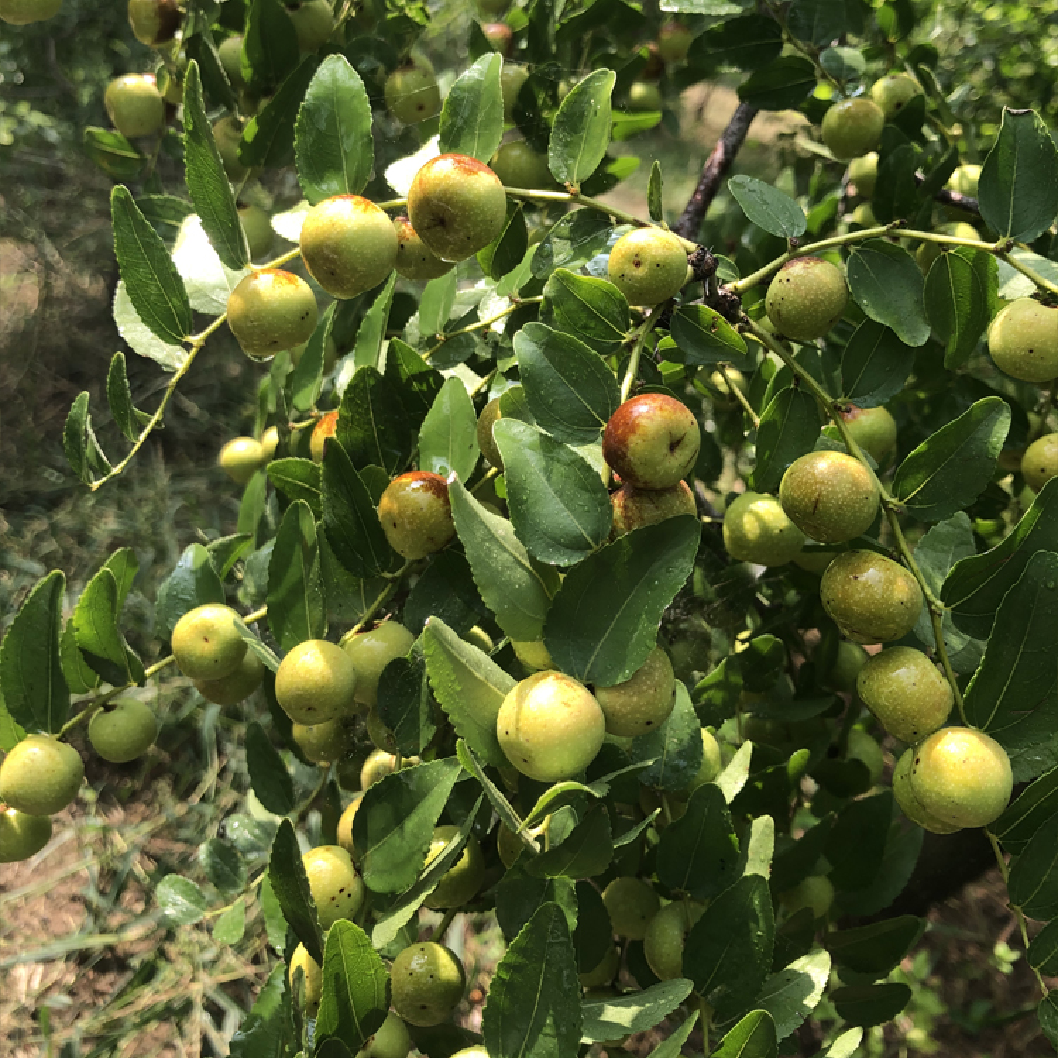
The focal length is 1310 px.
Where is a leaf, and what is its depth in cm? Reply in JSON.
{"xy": [210, 178], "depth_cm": 34.9}
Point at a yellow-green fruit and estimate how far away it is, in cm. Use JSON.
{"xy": [550, 727], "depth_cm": 29.4}
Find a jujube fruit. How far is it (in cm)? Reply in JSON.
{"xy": [830, 495], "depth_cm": 33.7}
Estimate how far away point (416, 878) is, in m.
0.34
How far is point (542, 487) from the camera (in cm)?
31.5
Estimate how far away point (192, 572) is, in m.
0.42
